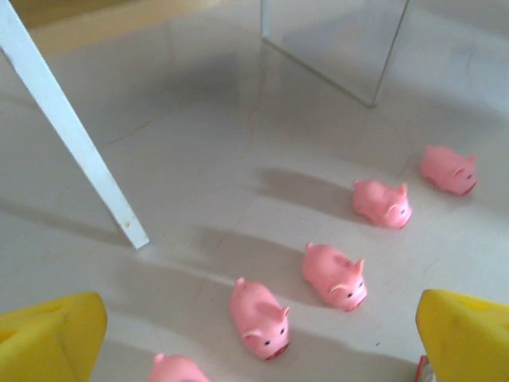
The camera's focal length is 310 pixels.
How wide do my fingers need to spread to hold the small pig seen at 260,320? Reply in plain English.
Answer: 30 millimetres wide.
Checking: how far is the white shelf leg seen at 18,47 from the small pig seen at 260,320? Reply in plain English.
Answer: 175 millimetres
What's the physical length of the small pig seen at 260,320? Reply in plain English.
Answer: Around 45 millimetres, longest side.
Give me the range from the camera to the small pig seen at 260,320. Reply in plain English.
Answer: The small pig seen at 260,320 sits about 183 millimetres away.
